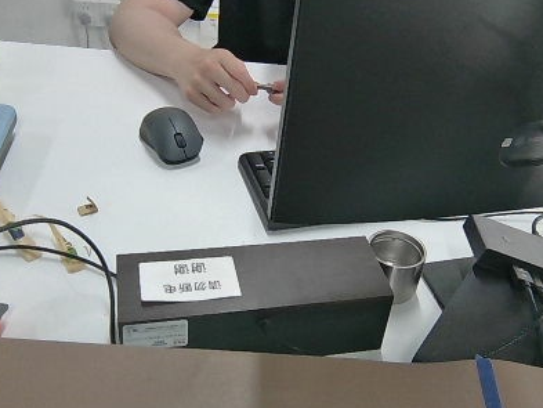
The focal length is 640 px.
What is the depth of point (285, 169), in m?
0.455
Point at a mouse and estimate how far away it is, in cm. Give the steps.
Location: (167, 130)
Edges: (155, 151), (190, 116)
Size in pixels = sqrt((190 - 155)^2 + (151 - 116)^2) = 49 px
True size ≈ 6.4 cm
Depth = focal length * true size / size in pixels = 640 * 6.4 / 49 = 83.6 cm
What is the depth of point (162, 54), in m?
0.914
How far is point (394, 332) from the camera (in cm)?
59.5
